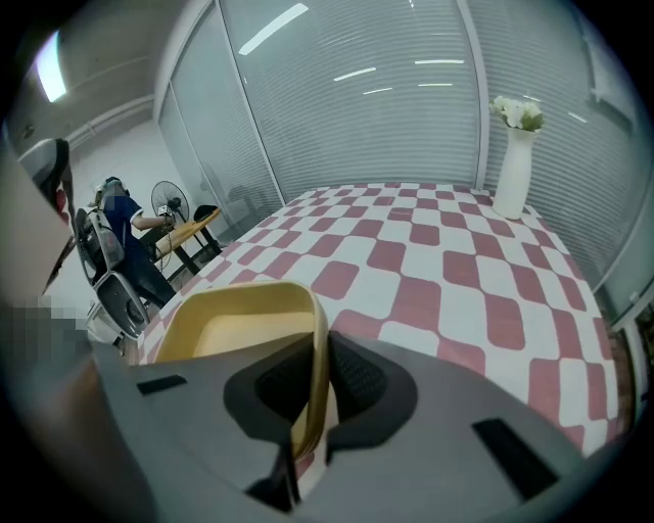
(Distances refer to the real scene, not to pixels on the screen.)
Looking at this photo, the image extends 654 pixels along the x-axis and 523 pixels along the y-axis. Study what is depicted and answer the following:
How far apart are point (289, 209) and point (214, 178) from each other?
1325 millimetres

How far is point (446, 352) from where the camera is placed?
0.137 metres

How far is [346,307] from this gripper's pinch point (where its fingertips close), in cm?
12.4

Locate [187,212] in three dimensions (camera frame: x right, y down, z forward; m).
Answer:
(-2.127, -0.657, 1.805)

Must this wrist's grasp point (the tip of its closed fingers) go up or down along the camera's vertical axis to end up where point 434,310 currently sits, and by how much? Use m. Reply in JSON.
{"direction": "down", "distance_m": 0.022}

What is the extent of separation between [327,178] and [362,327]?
77.7cm

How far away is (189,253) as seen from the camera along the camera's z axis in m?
2.256

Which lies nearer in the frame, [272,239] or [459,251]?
[459,251]

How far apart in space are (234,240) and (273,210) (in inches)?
47.98

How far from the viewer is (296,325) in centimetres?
12.9

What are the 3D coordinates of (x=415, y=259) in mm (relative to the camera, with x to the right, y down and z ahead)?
(160, 7, 260)

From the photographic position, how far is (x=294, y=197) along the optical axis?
0.975 m

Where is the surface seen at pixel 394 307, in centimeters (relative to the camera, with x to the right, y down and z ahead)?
(9.5, 7.4, 20.3)

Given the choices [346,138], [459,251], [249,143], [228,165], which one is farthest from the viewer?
[228,165]

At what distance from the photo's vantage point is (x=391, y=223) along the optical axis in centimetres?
37.3

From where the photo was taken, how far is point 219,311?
14.1 centimetres

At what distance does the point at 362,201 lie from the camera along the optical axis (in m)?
0.521

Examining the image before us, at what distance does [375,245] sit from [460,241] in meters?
0.184

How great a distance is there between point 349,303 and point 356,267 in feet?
0.261

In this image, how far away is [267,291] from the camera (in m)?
0.130

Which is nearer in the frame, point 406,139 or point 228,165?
point 406,139

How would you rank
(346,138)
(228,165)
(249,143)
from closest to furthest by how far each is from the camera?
(346,138)
(249,143)
(228,165)

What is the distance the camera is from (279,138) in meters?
0.722

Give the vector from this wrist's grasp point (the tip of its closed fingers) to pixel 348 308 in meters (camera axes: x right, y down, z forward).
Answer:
(0.038, 0.025, 0.114)

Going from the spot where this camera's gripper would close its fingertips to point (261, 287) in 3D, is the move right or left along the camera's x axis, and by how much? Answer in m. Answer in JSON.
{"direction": "left", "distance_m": 0.053}

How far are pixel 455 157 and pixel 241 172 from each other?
133.8 cm

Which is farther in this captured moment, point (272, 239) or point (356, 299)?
point (272, 239)
